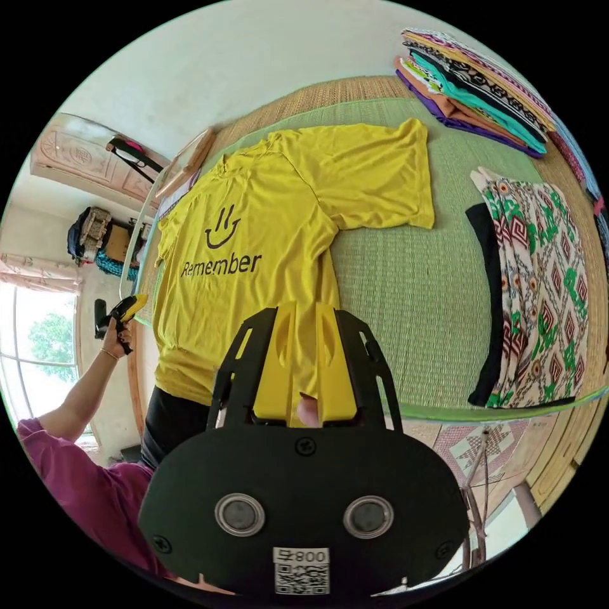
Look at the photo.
Between the spot at (344, 166) and the spot at (253, 195), the one lying at greater depth is the spot at (253, 195).
From the lens, the spot at (329, 229) is about twenty-five centimetres away.
From the lens, the spot at (185, 362) is about thirty-six centimetres away.
The estimated depth of the spot at (177, 313) from the camera is forty centimetres.
The range from the camera to the spot at (392, 182) is twenty-two centimetres.
